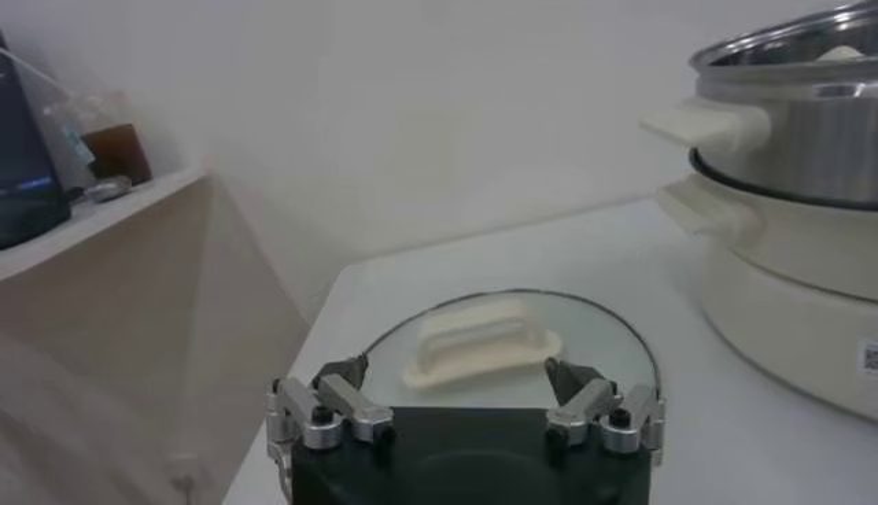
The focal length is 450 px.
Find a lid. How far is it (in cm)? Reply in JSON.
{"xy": [461, 357], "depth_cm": 37.3}
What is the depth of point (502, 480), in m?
0.13
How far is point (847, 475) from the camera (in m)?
0.24
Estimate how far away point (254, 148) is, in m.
0.66
